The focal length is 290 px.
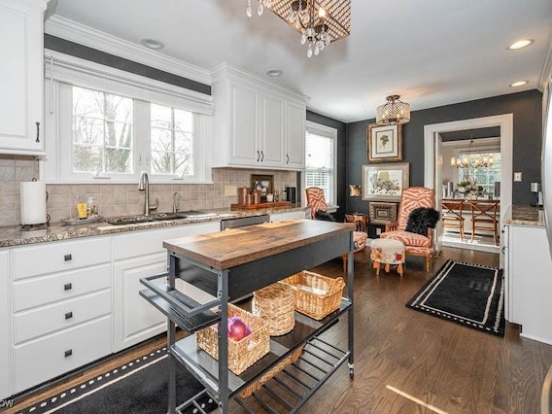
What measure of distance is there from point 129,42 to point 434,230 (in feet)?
14.7

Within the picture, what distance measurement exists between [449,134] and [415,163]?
3103mm

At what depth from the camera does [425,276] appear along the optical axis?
3.71 metres

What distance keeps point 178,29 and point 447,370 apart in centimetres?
314

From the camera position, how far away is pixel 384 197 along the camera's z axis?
525cm

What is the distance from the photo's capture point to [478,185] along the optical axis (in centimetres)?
885

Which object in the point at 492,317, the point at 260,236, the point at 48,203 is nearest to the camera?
the point at 260,236

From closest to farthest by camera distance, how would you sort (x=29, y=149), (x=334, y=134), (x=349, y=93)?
(x=29, y=149) → (x=349, y=93) → (x=334, y=134)

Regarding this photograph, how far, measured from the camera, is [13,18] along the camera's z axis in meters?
1.72

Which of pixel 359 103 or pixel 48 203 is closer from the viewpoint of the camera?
pixel 48 203

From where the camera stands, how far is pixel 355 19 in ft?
7.22

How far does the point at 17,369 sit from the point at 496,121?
577cm

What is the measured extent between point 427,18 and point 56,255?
9.96 feet

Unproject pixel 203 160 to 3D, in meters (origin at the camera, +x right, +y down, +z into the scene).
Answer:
(-0.82, -0.52, 3.27)

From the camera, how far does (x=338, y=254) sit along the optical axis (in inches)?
69.2

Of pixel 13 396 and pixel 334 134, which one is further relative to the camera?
pixel 334 134

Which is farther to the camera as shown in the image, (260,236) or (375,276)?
(375,276)

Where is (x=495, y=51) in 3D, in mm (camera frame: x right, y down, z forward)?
(2082, -1474, 2790)

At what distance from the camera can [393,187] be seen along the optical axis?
16.9 ft

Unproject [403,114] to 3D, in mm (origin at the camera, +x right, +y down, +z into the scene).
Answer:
(1619, -1177, 3702)

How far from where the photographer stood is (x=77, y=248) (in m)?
1.79

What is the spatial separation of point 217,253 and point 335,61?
2.59 meters

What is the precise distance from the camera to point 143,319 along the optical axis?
214 centimetres
